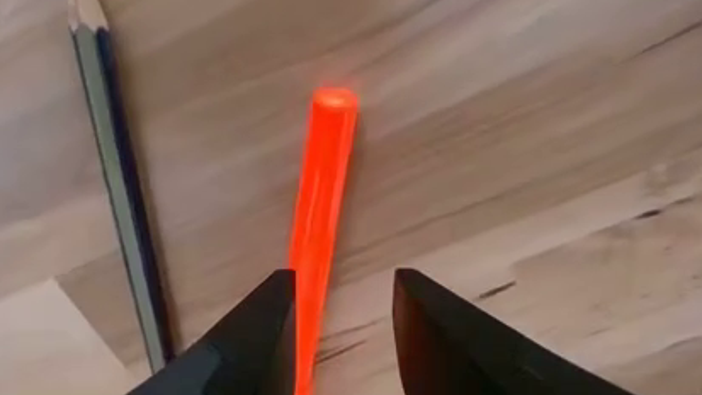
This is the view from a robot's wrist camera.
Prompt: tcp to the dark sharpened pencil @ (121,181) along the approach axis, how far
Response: 16mm.

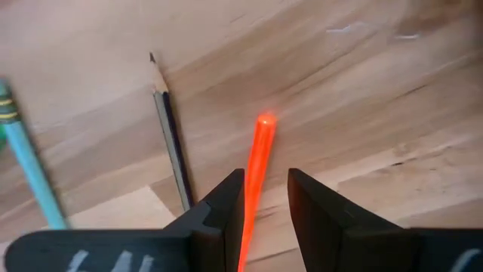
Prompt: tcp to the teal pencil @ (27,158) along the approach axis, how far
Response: 25mm.

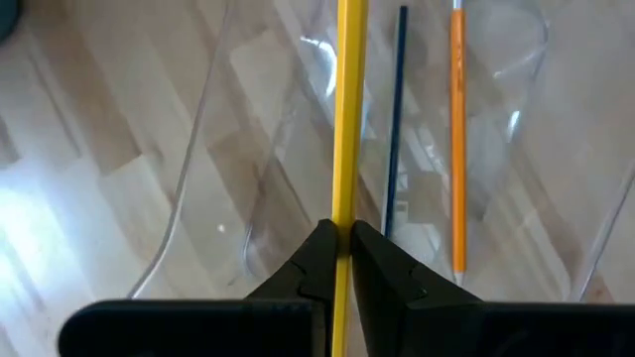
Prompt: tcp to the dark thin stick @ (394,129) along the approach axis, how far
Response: 112mm.

